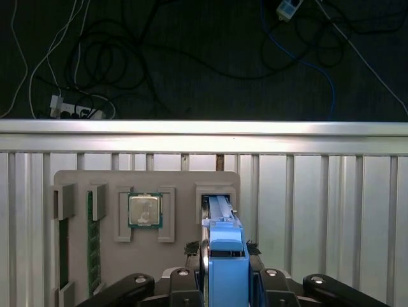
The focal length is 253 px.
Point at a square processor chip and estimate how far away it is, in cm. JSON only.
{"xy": [145, 211], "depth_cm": 26.6}
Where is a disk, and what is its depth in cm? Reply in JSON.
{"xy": [224, 246], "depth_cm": 13.4}
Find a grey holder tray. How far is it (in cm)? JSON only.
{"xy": [147, 181], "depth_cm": 27.7}
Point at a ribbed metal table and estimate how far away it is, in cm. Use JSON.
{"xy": [319, 211], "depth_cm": 28.6}
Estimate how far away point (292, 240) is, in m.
0.286
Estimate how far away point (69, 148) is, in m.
0.285
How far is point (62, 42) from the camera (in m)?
1.103
